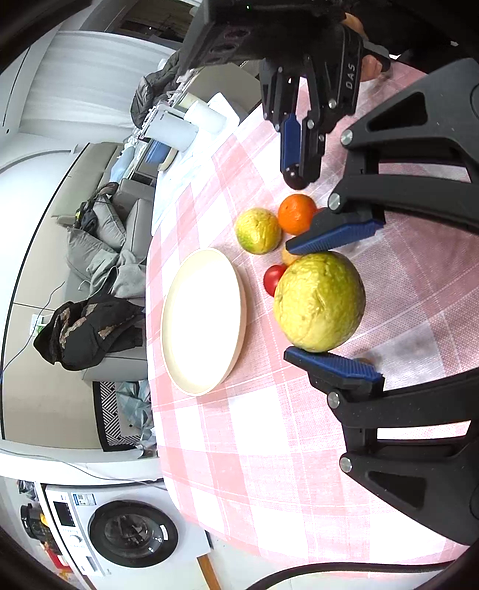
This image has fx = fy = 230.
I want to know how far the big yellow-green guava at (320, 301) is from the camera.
around 0.098 meters
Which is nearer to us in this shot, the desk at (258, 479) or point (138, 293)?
the desk at (258, 479)
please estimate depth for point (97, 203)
around 1.276 meters
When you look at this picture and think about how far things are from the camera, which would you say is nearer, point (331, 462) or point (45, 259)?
point (331, 462)
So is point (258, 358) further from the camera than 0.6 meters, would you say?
no
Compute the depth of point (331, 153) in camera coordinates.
around 0.193 meters
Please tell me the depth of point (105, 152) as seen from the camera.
around 2.260 meters
